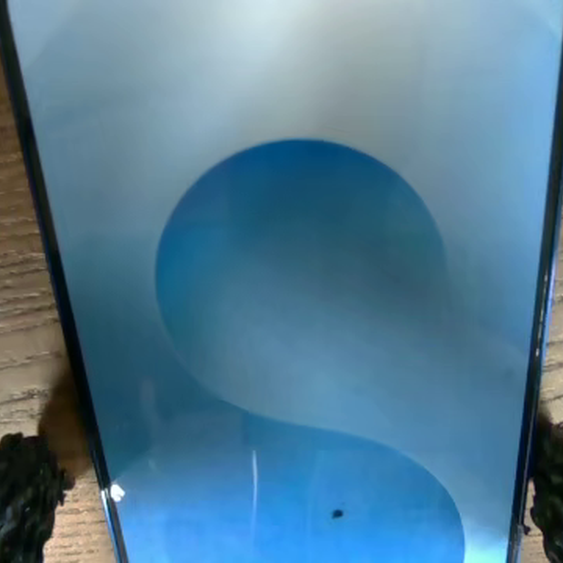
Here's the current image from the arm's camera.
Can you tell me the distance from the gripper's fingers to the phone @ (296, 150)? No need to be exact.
6 centimetres.
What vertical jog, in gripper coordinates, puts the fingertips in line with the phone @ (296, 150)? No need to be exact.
Up: 6 centimetres.
